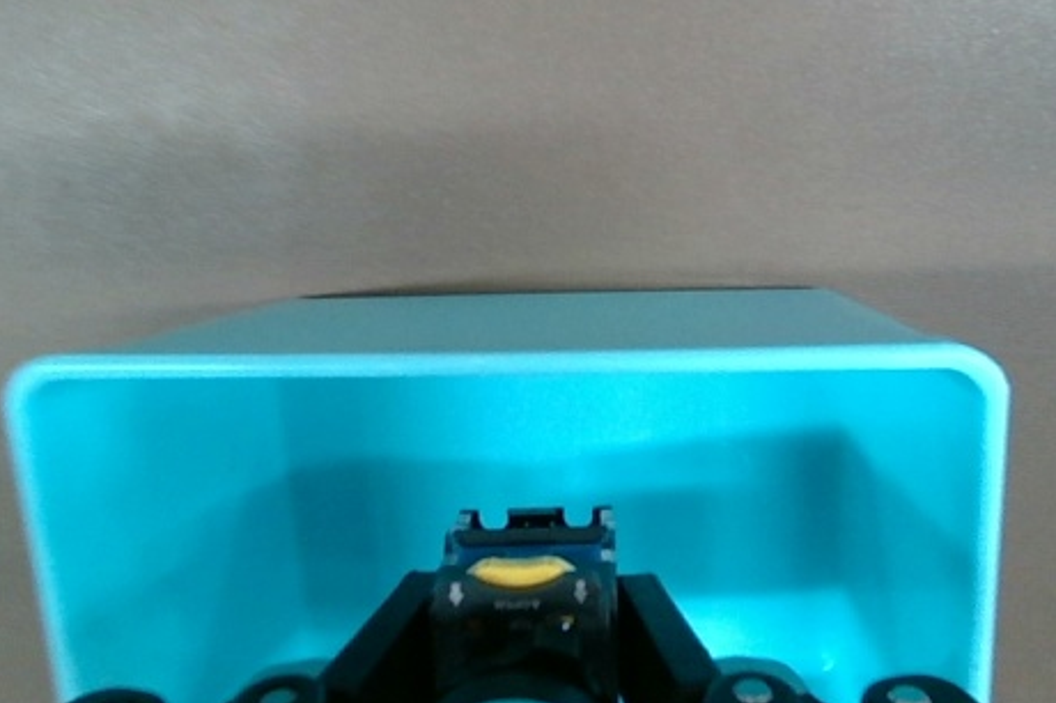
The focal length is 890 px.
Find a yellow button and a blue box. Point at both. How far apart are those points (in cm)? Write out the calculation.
Yellow button: at (533, 570), depth: about 13.5 cm
Blue box: at (233, 479), depth: about 18.7 cm
Difference in the image plane: about 6.7 cm
Depth difference = 18.7 - 13.5 = 5.2 cm
Total distance = sqrt(difference in the image plane^2 + depth difference^2) = sqrt(6.7^2 + 5.2^2) = 8.5 cm
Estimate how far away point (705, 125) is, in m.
0.188
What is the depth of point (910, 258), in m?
0.190
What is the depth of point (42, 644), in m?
0.227
